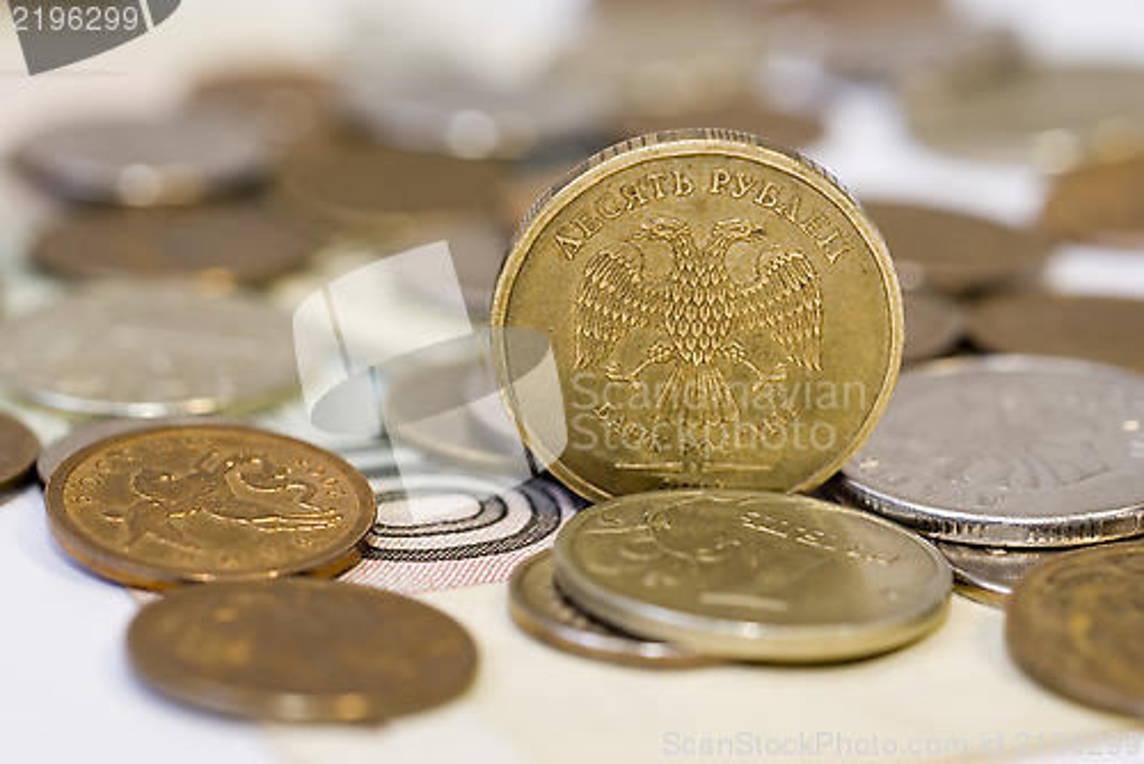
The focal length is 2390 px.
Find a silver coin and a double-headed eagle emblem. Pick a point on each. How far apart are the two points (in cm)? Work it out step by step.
Silver coin: at (149, 158), depth ≈ 19.0 cm
Double-headed eagle emblem: at (698, 316), depth ≈ 13.1 cm
Gap in the image plane ≈ 4.3 cm
Depth gap = 19.0 − 13.1 = 5.9 cm
Straight-line distance = √(gap in the image plane² + depth gap²) = √(4.3² + 5.9²) = 7.3 cm
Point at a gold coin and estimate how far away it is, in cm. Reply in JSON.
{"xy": [698, 319], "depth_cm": 13.1}
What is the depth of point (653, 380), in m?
0.13
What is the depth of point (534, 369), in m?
0.13
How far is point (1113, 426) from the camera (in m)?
0.14
